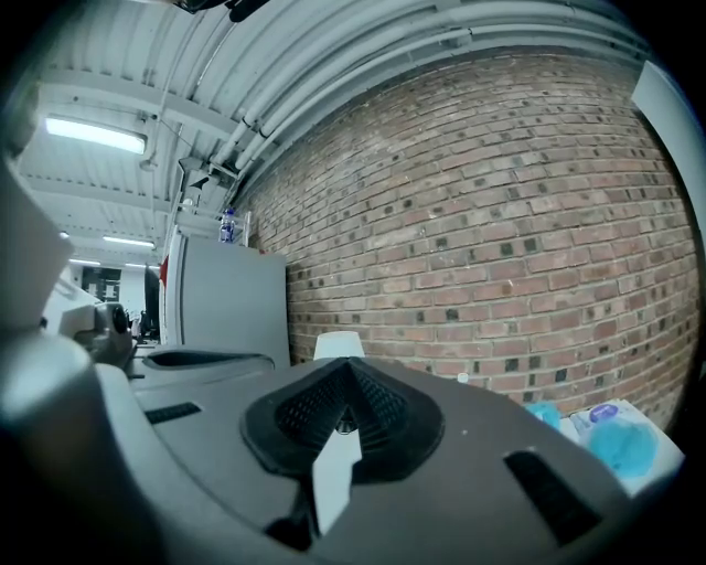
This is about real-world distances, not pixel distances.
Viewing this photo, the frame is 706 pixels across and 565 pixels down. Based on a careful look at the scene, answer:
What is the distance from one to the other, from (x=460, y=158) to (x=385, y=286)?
0.56m

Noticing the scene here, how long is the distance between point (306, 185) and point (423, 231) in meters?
0.78

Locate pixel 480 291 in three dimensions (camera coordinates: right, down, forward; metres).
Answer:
(0.392, 0.049, 0.430)

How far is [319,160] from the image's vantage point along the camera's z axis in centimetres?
90.6

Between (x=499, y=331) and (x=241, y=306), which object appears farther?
(x=241, y=306)

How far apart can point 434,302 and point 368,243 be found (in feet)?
1.11

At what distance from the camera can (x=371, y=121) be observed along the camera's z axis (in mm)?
707

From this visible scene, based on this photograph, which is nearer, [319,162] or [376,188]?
[376,188]

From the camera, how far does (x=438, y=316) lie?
0.50 m

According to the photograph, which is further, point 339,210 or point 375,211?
point 339,210

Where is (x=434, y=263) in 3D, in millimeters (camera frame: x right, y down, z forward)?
(276, -42, 519)

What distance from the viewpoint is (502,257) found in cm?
39.7

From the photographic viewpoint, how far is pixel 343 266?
732 millimetres

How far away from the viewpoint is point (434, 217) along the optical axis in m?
0.53

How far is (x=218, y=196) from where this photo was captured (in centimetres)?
162.1

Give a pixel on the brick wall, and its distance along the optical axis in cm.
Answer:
[496, 222], 40.7 cm

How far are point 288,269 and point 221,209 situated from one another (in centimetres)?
174.2

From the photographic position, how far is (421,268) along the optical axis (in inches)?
21.32
